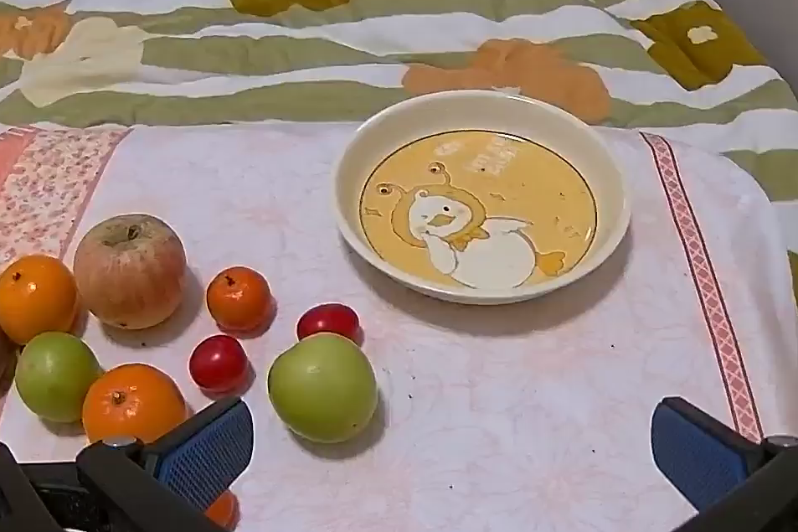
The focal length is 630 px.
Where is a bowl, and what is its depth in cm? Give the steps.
Location: (463, 194)
Endpoints: (334, 197), (626, 197)
Apparent span = 626 - 334 = 292 px
True span: about 19.1 cm
Depth = focal length * true span / apparent span = 630 * 19.1 / 292 = 41.2 cm
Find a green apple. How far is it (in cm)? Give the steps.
Location: (319, 384)
Endpoints: (296, 344), (353, 435)
Apparent span = sqrt((353 - 296)^2 + (435 - 344)^2) = 107 px
True span: about 5.3 cm
Depth = focal length * true span / apparent span = 630 * 5.3 / 107 = 31.2 cm
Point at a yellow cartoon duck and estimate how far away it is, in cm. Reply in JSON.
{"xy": [486, 251], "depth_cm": 39.8}
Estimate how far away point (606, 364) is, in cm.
35.1
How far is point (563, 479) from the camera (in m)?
0.305
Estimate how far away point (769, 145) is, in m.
0.705
